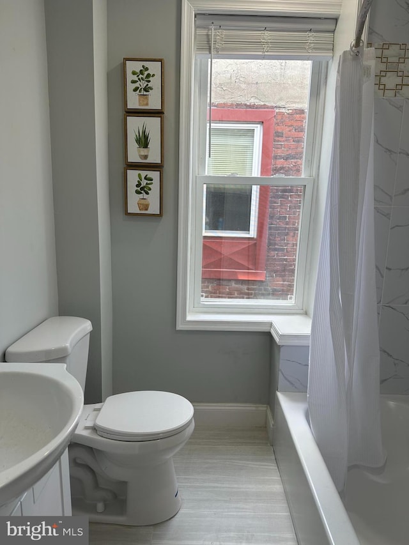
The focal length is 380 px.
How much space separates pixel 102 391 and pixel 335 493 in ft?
3.82

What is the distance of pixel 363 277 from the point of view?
1.55 meters

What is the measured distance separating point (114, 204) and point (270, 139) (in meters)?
0.90

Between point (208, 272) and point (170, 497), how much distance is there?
114cm

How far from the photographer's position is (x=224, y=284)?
2.22 meters

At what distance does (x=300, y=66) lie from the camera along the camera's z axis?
1.98m

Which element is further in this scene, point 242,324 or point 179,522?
point 242,324

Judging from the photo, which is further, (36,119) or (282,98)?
(282,98)

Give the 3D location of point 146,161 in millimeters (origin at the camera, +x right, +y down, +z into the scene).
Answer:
(-292, -556, 1904)

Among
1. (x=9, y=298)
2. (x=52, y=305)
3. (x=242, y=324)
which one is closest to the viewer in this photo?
(x=9, y=298)

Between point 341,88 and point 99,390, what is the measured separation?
171 cm

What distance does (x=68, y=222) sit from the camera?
1777 millimetres

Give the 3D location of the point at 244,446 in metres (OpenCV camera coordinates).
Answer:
(0.22, 0.94, 2.06)

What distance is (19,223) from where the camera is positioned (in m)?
1.44

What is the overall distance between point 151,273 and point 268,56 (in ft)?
4.12

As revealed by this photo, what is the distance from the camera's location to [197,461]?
76.0 inches

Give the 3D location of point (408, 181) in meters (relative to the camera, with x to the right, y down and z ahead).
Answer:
(0.94, -0.42, 1.75)

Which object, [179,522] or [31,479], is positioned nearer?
[31,479]

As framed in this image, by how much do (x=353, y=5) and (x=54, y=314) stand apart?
1928 millimetres

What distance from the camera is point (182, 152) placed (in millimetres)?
1901

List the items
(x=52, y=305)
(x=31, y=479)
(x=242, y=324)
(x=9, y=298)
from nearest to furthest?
(x=31, y=479)
(x=9, y=298)
(x=52, y=305)
(x=242, y=324)

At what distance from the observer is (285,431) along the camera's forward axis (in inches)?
68.6

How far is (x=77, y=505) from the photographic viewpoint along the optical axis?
5.30 ft
